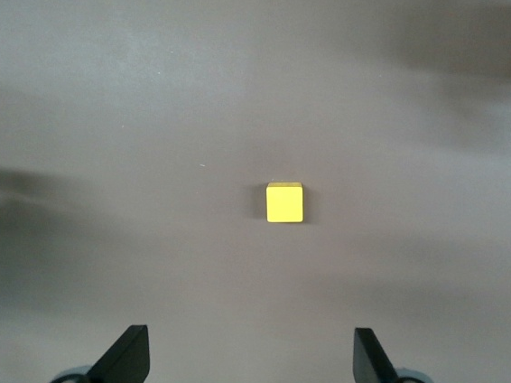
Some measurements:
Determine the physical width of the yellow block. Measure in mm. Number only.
50
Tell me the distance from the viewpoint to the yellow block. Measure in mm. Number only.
485
